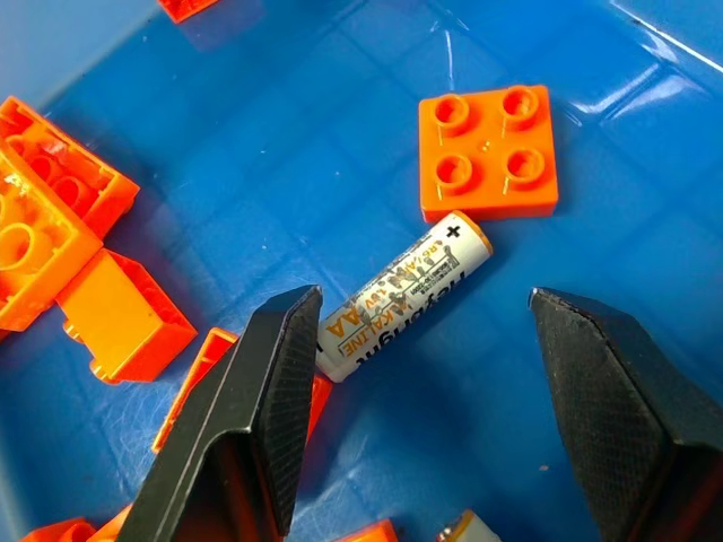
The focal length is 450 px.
Q: Give me the range from the camera to the square orange four-stud brick located at (487, 153). I need it in m.
A: 0.109
Q: Measure pixel (320, 429) to pixel (164, 289), straight line. I need it in m.
A: 0.062
Q: Depth reading at the white-and-gold battery located at (402, 297) in m?
A: 0.102
Q: I'd like to know which is nearer the camera: pixel (223, 185) or pixel (654, 365).
A: pixel (654, 365)
Q: how far is the white-and-gold battery located at (402, 297) from the square orange four-stud brick located at (487, 153) in real life
I need it in m.
A: 0.042
Q: Give the depth of pixel (97, 217) relative to the camera. I need it in m.
A: 0.131
